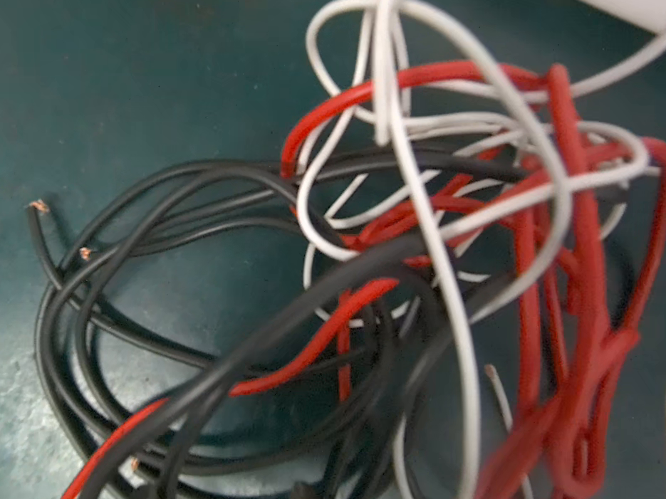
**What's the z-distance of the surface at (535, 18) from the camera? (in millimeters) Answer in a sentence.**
Seen from the camera, the surface at (535, 18) lies at a depth of 151 millimeters.

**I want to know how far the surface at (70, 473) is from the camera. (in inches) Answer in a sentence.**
Measured from the camera, the surface at (70, 473) is 5.2 inches away.

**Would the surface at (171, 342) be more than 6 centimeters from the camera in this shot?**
yes

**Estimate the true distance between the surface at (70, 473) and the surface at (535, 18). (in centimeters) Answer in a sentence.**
The surface at (70, 473) and the surface at (535, 18) are 18.3 centimeters apart.

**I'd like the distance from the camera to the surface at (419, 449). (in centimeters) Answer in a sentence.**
The camera sees the surface at (419, 449) at a depth of 14.5 centimeters.

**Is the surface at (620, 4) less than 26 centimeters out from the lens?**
yes

